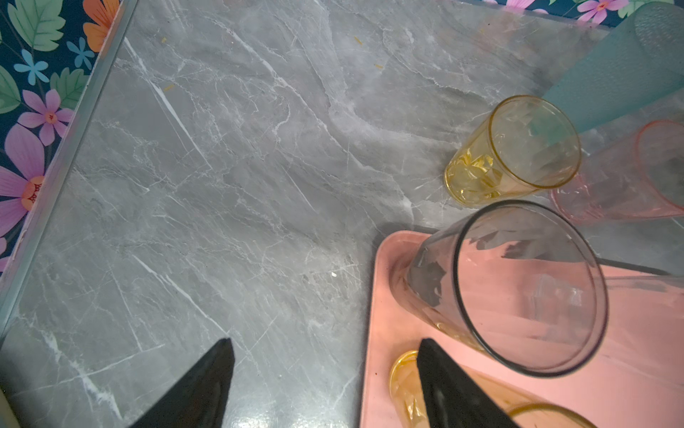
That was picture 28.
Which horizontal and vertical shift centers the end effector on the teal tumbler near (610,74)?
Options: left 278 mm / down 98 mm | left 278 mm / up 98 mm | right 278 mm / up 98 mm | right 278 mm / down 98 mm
right 278 mm / up 98 mm
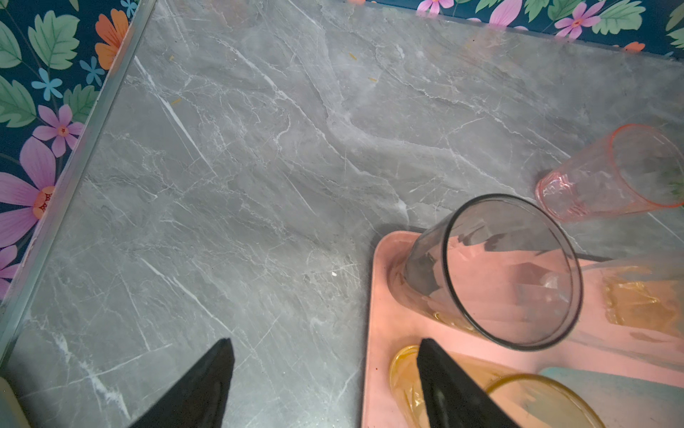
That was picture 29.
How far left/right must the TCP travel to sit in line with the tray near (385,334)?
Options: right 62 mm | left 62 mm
right 62 mm
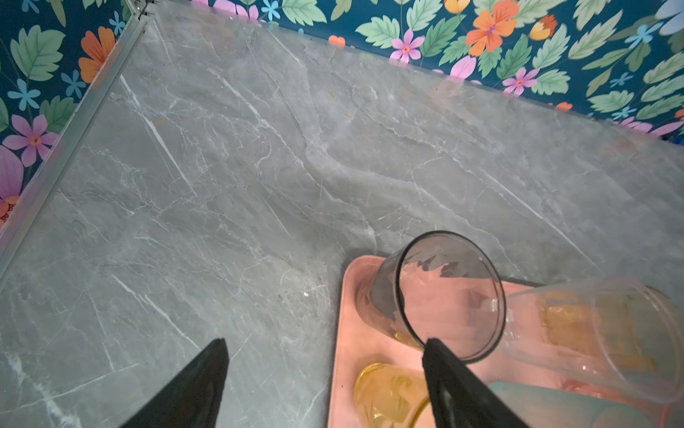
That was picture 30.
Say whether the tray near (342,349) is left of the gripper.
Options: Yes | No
No
